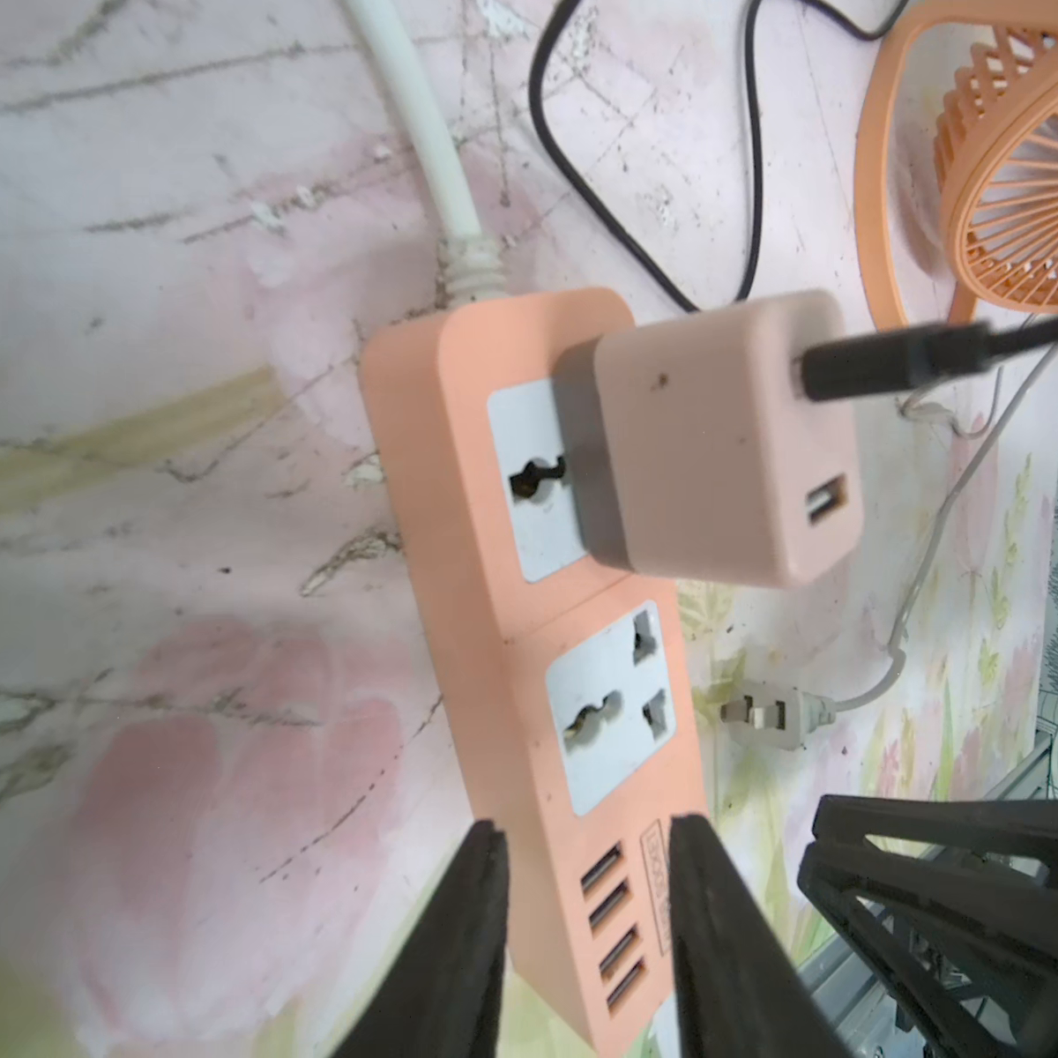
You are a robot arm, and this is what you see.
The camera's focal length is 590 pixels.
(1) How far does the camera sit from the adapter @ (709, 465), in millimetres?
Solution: approx. 87 mm
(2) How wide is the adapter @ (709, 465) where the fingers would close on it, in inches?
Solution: approx. 2 in
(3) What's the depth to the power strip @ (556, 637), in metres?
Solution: approx. 0.12 m
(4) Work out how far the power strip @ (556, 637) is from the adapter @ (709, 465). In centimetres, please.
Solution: approx. 5 cm
